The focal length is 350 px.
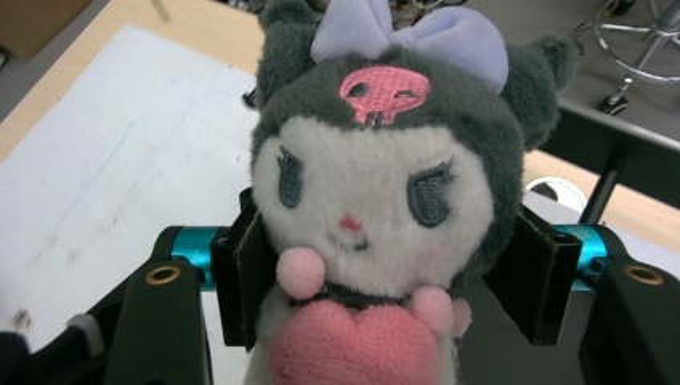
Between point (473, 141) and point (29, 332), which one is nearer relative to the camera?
point (473, 141)

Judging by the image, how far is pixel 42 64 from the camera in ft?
4.695

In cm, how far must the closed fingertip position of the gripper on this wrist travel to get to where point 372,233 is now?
4.9

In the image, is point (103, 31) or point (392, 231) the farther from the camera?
point (103, 31)

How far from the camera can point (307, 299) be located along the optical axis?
66 millimetres

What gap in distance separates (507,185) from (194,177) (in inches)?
13.71

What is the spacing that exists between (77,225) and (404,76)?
423mm

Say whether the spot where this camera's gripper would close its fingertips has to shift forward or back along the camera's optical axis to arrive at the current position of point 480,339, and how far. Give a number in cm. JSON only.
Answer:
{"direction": "forward", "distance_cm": 15.0}

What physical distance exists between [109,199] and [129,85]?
0.487 ft

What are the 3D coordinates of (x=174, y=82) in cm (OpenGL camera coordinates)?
(-19.7, 13.0, -41.2)

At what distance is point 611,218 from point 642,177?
0.217 metres

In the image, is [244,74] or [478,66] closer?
[478,66]

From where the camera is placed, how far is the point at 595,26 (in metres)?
0.897

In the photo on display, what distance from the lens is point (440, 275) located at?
0.065 metres

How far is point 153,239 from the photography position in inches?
13.57

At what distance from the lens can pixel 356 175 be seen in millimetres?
62

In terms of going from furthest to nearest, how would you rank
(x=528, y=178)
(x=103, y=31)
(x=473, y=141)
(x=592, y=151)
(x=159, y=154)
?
(x=103, y=31) > (x=159, y=154) > (x=528, y=178) > (x=592, y=151) > (x=473, y=141)

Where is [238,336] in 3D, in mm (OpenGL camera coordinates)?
(-20, -29, -70)

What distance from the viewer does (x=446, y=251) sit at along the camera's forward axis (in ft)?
0.207

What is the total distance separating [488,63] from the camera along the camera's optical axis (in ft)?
0.221

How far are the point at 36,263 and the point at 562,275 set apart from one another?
468 mm

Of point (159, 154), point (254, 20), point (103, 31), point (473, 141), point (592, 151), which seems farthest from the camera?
point (103, 31)

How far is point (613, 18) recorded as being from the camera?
1007mm

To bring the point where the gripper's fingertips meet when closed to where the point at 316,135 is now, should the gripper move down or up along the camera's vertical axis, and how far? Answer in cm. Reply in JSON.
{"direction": "up", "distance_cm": 1.7}

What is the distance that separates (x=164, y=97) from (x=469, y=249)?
16.94 inches

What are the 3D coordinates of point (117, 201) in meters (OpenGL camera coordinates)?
(-0.236, -0.010, -0.368)

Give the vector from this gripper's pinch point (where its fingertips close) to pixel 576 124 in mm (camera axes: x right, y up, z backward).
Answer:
(70, 29, -2)
